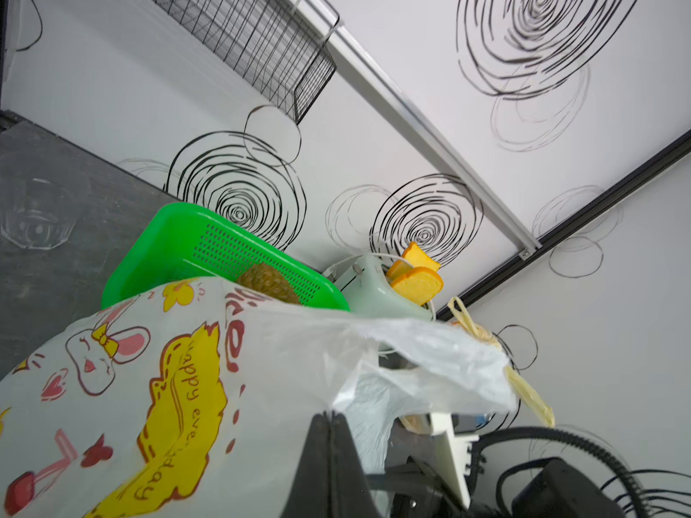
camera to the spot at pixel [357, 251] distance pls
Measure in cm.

82.9 cm.

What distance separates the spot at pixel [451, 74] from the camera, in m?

0.579 m.

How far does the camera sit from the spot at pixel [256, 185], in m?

0.648 m.

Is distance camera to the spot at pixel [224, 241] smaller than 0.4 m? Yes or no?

No.

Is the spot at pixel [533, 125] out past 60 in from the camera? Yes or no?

No.

